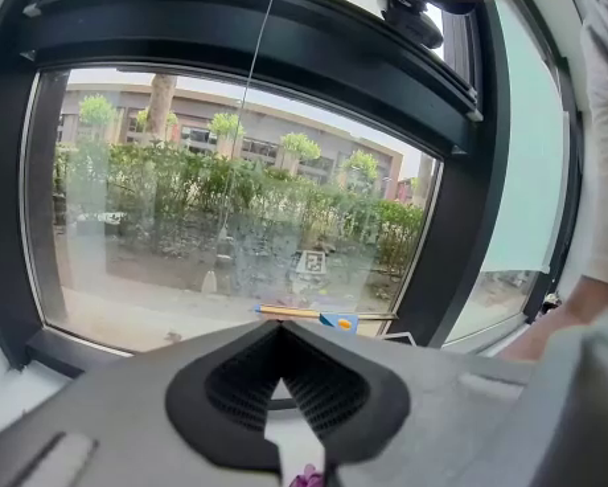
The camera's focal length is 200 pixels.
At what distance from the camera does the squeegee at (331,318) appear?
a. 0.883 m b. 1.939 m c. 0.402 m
c. 0.402 m
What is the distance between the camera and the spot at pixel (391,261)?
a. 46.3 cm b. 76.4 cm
a. 46.3 cm
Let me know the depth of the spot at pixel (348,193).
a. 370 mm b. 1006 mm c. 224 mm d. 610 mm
a. 370 mm
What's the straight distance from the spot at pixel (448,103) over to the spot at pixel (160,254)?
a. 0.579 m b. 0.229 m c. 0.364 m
a. 0.579 m
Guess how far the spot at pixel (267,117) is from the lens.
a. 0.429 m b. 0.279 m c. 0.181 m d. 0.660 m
b. 0.279 m
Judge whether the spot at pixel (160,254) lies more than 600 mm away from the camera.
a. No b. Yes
a. No
